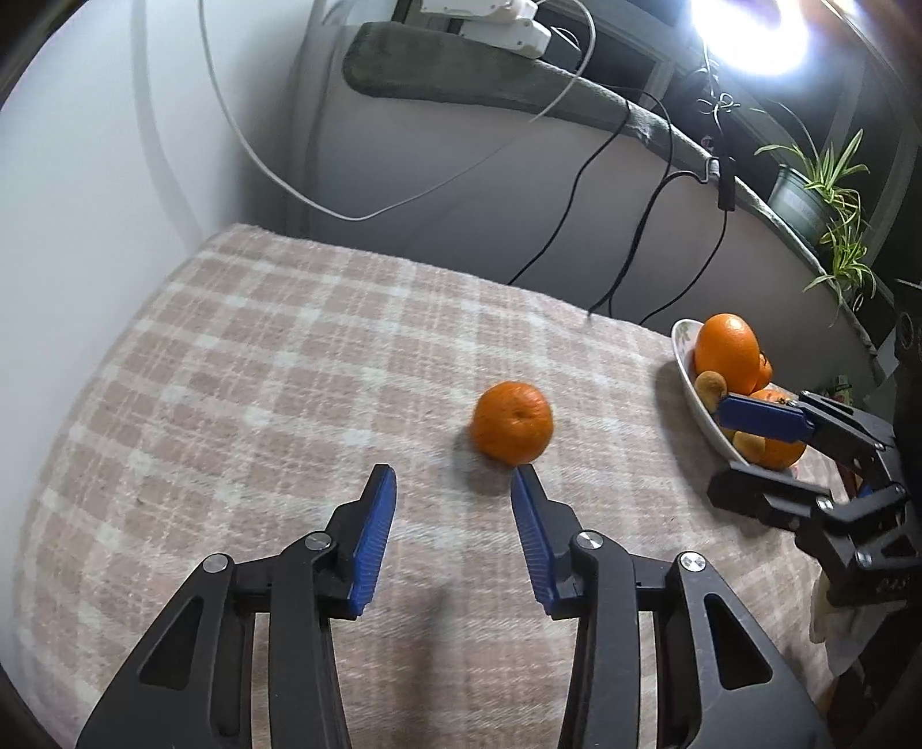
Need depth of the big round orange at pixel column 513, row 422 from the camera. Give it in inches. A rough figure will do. 6 inches
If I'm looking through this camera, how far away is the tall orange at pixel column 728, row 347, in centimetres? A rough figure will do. 22 centimetres
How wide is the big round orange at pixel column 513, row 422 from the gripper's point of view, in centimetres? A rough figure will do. 4 centimetres
